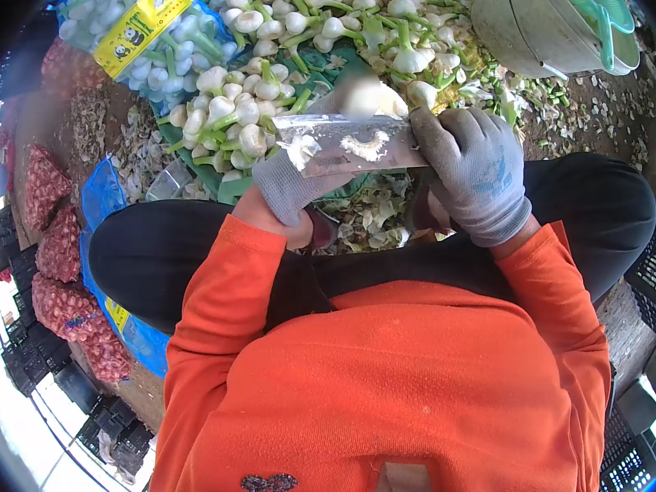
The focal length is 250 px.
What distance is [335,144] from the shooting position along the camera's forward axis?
141 mm

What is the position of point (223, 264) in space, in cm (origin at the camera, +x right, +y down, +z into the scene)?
(-8.8, 1.5, 20.1)

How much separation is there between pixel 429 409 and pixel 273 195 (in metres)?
0.174

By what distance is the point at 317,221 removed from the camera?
0.538 metres

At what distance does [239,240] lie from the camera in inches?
7.68

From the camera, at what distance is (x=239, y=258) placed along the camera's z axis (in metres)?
0.200

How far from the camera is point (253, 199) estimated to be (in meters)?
0.196

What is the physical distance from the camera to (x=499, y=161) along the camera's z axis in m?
0.141

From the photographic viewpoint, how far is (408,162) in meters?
0.153

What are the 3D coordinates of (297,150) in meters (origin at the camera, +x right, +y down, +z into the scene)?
(-0.017, -0.052, 0.132)

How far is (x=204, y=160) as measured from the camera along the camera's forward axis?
1.787 ft

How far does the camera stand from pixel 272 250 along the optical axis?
223 millimetres

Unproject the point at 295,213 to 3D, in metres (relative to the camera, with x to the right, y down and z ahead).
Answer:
(-0.026, -0.026, 0.201)
